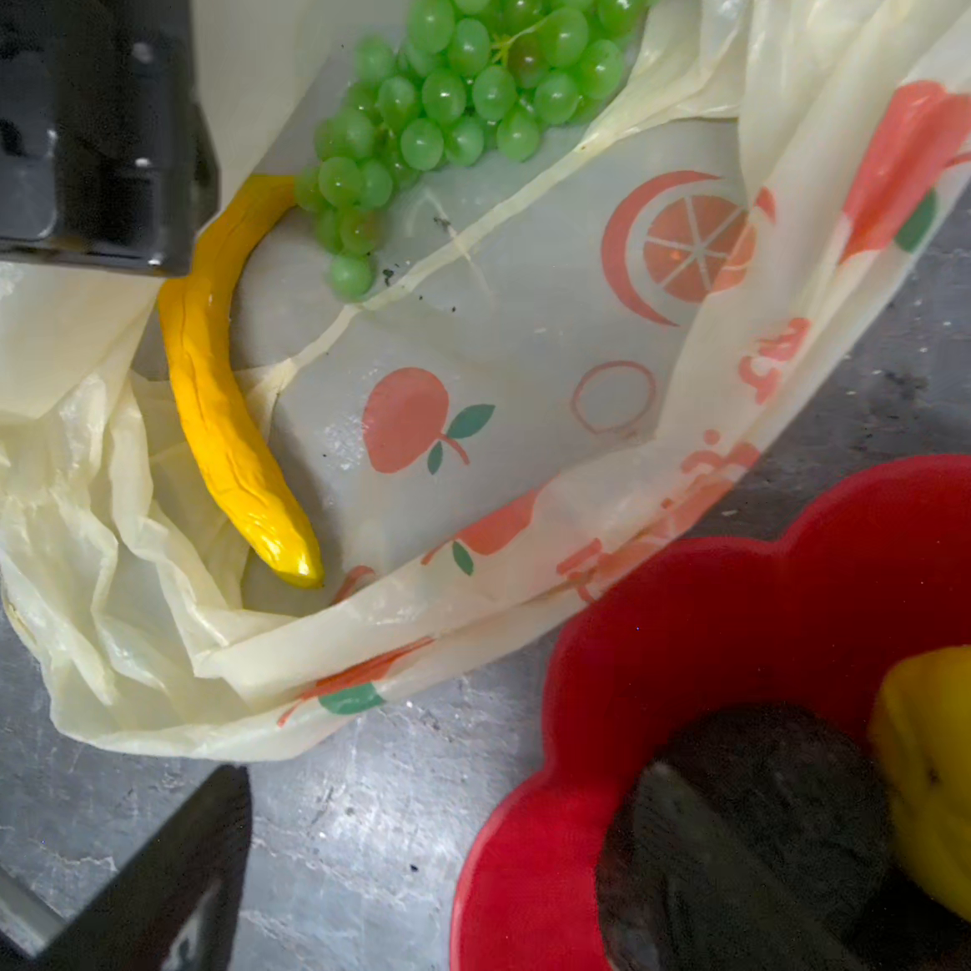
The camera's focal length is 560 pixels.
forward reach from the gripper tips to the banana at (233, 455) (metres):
0.14
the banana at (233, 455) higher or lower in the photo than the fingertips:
higher
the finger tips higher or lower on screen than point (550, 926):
higher
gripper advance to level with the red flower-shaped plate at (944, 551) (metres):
0.07
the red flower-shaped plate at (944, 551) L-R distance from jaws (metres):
right: 0.14
